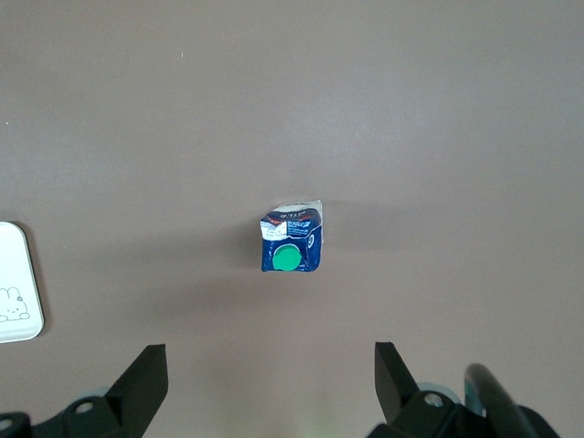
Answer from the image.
- Relative to the gripper, how far over to the left or right is the green cap (inches)? Format: JSON Count right as positive.
- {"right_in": 0.2}
- How far is the green cap in front of your fingers, counting only the direction they point (inches)? Format: JSON
- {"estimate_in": 10.3}
